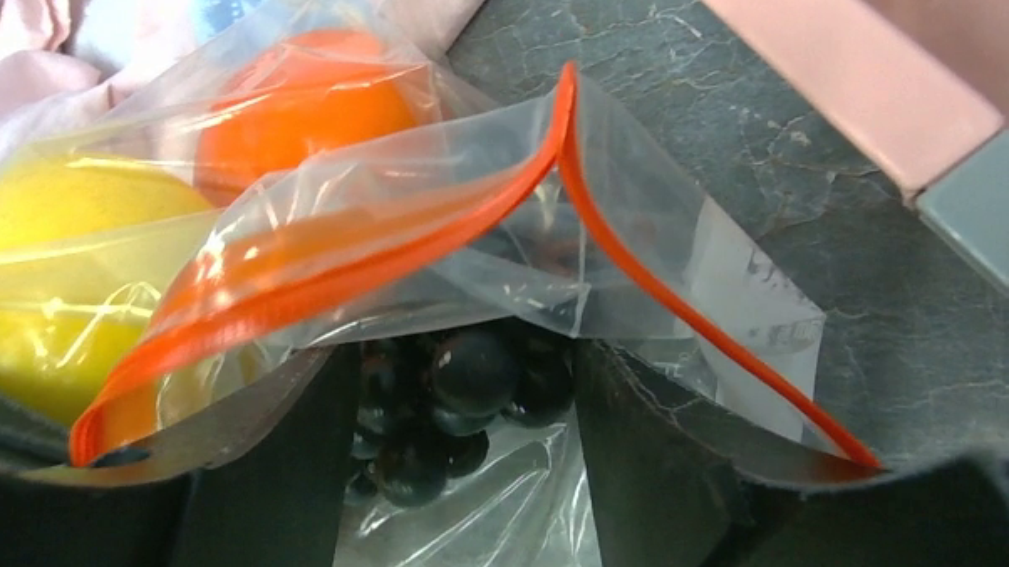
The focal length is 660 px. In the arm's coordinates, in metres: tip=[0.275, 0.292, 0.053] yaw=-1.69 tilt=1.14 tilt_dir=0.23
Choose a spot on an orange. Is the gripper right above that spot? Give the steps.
Orange: at (305, 99)
Spot straight below the gripper: (464, 327)
Gap right in the image ≈ -0.037 m
Gap up in the image ≈ 0.057 m
Image right, in the arm's axes = (cos(yaw), sin(yaw)) = (cos(-1.69), sin(-1.69)) = (-0.119, -0.993)
Image up, in the arm's axes = (-sin(yaw), cos(yaw)) = (0.993, -0.119)
Move = gap right × image right + gap up × image up = -0.037 × (-0.119, -0.993) + 0.057 × (0.993, -0.119) = (0.061, 0.030) m
Target = tip + move = (0.275, 0.292) + (0.061, 0.030) = (0.336, 0.322) m
Length of the move = √(0.061² + 0.030²) = 0.068 m
Lined up (within 0.02 m)? 0.068 ≥ 0.02, so no
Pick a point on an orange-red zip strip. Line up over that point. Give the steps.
Orange-red zip strip: at (320, 269)
Spot straight below the gripper: (464, 327)
Gap right in the image ≈ 0.003 m
Gap up in the image ≈ 0.009 m
Image right, in the arm's axes = (cos(yaw), sin(yaw)) = (cos(-1.69), sin(-1.69)) = (-0.119, -0.993)
Image up, in the arm's axes = (-sin(yaw), cos(yaw)) = (0.993, -0.119)
Move = gap right × image right + gap up × image up = 0.003 × (-0.119, -0.993) + 0.009 × (0.993, -0.119) = (0.009, -0.004) m
Target = tip + move = (0.275, 0.292) + (0.009, -0.004) = (0.284, 0.288) m
Length of the move = √(0.009² + (-0.004)²) = 0.010 m
Already lined up (within 0.02 m)? 0.010 < 0.02, so yes
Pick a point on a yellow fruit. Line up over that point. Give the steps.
Yellow fruit: at (52, 269)
Spot straight below the gripper: (464, 327)
Gap right in the image ≈ -0.063 m
Gap up in the image ≈ 0.012 m
Image right, in the arm's axes = (cos(yaw), sin(yaw)) = (cos(-1.69), sin(-1.69)) = (-0.119, -0.993)
Image up, in the arm's axes = (-sin(yaw), cos(yaw)) = (0.993, -0.119)
Move = gap right × image right + gap up × image up = -0.063 × (-0.119, -0.993) + 0.012 × (0.993, -0.119) = (0.019, 0.061) m
Target = tip + move = (0.275, 0.292) + (0.019, 0.061) = (0.294, 0.353) m
Length of the move = √(0.019² + 0.061²) = 0.064 m
Already lined up (within 0.02 m)? 0.064 ≥ 0.02, so no
